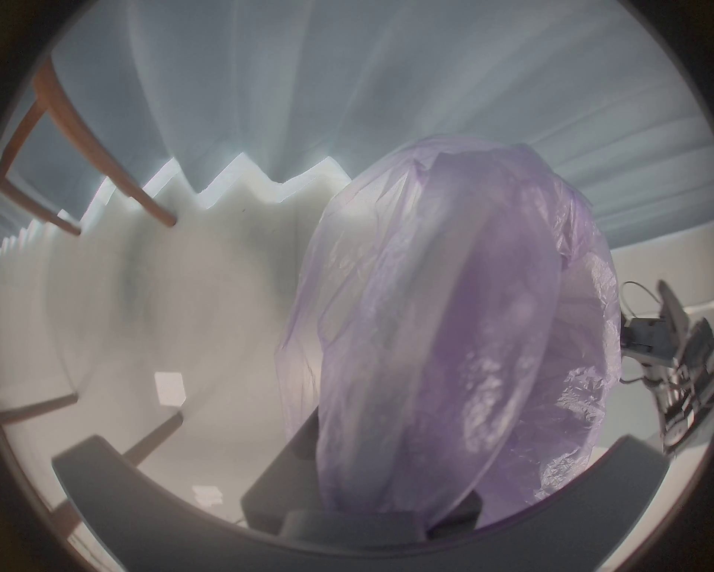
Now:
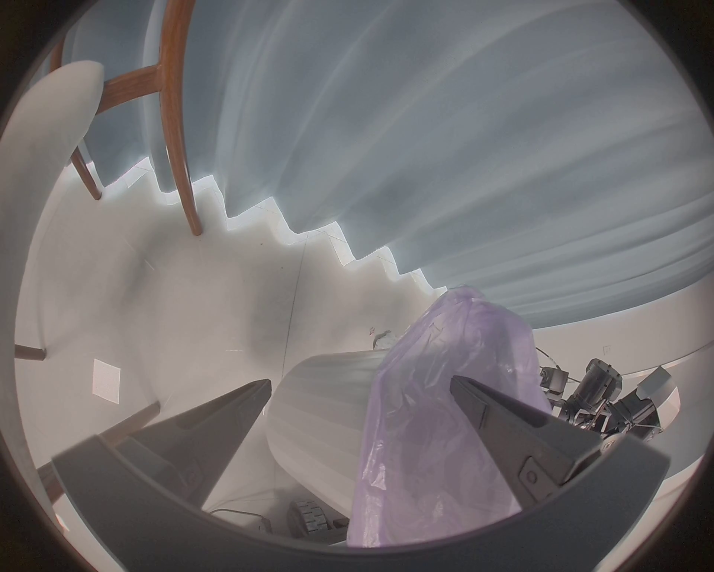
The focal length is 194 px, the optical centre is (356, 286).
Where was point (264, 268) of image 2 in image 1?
[253, 236]
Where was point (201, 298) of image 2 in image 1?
[193, 291]
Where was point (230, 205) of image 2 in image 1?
[191, 178]
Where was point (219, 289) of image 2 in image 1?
[210, 276]
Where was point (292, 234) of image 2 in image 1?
[278, 187]
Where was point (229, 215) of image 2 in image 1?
[196, 191]
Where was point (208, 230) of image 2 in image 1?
[182, 216]
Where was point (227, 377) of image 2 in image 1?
[244, 369]
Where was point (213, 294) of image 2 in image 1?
[204, 283]
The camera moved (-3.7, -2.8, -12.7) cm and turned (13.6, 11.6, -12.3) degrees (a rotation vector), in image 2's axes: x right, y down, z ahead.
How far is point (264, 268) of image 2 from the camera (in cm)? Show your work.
Same point in image 1: (253, 236)
Lens distortion: too large to triangulate
Depth by eye ≈ 48.5 cm
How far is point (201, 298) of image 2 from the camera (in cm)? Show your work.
Same point in image 1: (193, 291)
Lens distortion: too large to triangulate
Depth by eye ≈ 38.2 cm
